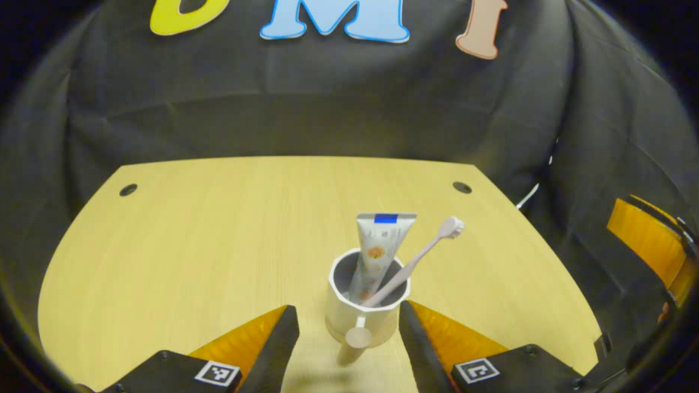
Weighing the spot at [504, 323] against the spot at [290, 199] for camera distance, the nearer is the spot at [504, 323].
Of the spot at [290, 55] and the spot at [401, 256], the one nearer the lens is the spot at [401, 256].
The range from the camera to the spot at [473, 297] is 337 millimetres.
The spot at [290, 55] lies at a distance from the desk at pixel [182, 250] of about 526 millimetres.
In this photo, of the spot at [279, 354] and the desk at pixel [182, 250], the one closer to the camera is the spot at [279, 354].
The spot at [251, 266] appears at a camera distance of 339 millimetres.
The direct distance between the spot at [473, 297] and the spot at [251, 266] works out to 372 millimetres.
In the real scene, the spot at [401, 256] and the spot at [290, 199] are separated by 256 millimetres, point to point.
